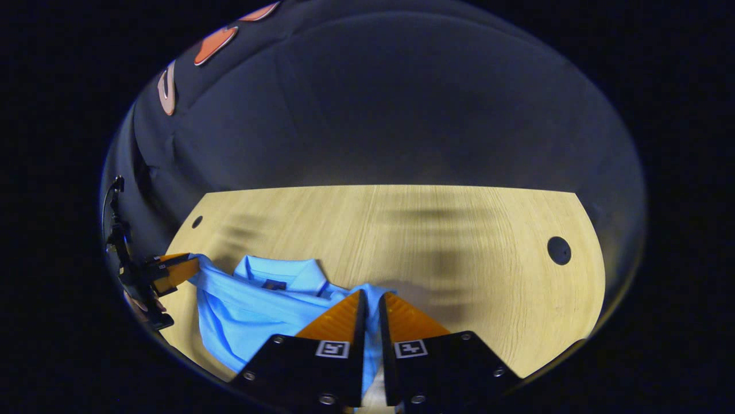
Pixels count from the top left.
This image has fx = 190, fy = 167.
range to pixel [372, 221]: 26 centimeters
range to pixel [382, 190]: 31 centimeters
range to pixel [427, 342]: 6 centimeters
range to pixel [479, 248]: 19 centimeters
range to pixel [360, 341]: 7 centimeters
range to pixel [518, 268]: 16 centimeters
